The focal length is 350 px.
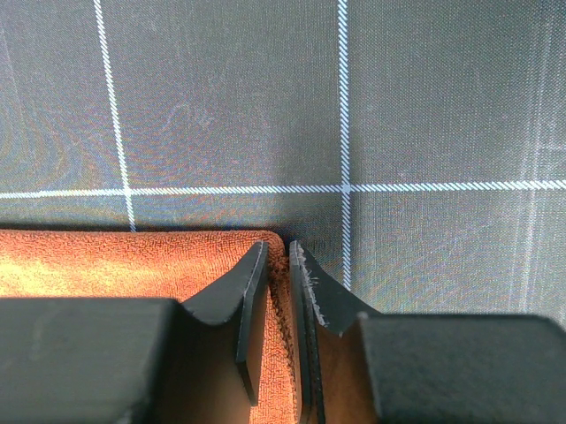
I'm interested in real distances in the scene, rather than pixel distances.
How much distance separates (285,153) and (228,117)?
2.9 cm

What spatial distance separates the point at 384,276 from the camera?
14.6 centimetres

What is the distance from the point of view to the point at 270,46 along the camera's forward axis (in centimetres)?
13.5

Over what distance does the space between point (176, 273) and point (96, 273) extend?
0.043 metres

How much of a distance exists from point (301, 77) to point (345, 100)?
0.064 ft

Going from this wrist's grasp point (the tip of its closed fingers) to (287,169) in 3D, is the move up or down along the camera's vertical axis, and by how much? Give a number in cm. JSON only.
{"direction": "up", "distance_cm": 3.6}

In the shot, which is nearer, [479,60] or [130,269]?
[479,60]

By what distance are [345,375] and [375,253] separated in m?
0.100

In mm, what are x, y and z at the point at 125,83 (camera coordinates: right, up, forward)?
(-71, 58, 154)

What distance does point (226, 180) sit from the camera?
153 millimetres

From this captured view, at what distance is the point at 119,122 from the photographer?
159 mm

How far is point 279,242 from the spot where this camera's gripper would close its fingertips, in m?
0.005

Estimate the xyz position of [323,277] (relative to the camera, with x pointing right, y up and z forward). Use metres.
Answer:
(0.012, -0.020, 0.103)

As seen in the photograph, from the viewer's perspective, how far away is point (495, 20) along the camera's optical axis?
115 millimetres

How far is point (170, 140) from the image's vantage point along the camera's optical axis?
0.155 meters

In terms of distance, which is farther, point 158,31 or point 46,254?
point 46,254

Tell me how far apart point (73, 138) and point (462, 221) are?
18.0 cm

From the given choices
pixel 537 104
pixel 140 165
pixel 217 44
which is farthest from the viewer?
pixel 140 165

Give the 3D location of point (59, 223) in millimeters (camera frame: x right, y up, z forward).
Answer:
(-120, -6, 182)

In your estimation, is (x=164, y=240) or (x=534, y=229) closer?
(x=534, y=229)

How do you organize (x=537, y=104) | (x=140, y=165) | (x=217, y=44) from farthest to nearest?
(x=140, y=165)
(x=217, y=44)
(x=537, y=104)

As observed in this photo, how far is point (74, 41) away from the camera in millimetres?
156

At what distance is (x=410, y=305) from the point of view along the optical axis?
5.74 inches

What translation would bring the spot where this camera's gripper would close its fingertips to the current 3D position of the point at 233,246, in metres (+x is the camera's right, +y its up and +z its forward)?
(-0.020, 0.002, 0.004)

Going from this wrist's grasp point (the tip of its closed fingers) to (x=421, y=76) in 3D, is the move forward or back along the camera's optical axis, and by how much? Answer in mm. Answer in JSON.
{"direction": "back", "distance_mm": 25}

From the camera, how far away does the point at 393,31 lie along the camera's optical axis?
4.87 inches

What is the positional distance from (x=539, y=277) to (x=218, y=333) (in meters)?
0.135
